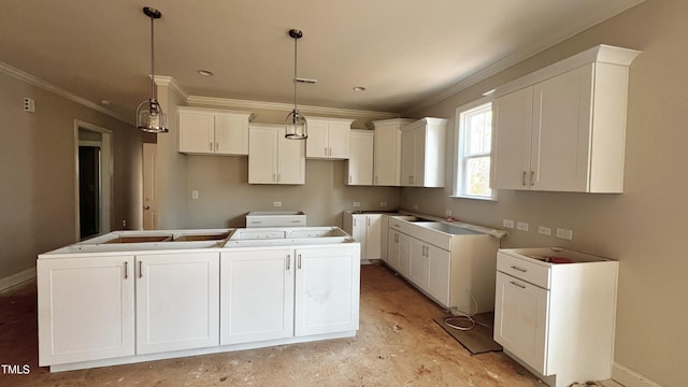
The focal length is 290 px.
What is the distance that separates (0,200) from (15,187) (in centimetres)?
27

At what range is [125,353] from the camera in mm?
2078

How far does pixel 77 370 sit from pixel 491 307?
144 inches

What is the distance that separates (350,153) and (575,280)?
3.53m

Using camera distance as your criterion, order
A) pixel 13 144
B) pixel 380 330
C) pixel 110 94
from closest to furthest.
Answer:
pixel 380 330, pixel 13 144, pixel 110 94

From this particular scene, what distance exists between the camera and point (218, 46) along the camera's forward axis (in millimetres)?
2799

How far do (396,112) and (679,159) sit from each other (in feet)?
13.0

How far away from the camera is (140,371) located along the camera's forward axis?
2.05m

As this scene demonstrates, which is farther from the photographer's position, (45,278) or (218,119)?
(218,119)

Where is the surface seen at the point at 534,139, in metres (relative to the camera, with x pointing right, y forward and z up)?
(1.55, 2.32, 0.44)

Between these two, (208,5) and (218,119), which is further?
(218,119)

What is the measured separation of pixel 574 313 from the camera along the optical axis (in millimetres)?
1950

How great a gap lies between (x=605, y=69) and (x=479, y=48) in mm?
1111

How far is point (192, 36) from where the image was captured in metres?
2.59

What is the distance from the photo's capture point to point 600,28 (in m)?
2.17

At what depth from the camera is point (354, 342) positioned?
2480mm

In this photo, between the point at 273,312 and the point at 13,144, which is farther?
the point at 13,144

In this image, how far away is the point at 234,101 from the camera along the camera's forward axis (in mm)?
4625

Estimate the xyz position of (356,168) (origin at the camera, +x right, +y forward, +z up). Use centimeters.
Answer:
(21, 492, 43)

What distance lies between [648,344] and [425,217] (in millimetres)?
2667

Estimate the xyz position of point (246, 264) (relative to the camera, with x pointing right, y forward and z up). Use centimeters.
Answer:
(-77, 226, -56)

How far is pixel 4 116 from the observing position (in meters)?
3.36

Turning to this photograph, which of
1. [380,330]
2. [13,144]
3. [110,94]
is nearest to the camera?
[380,330]
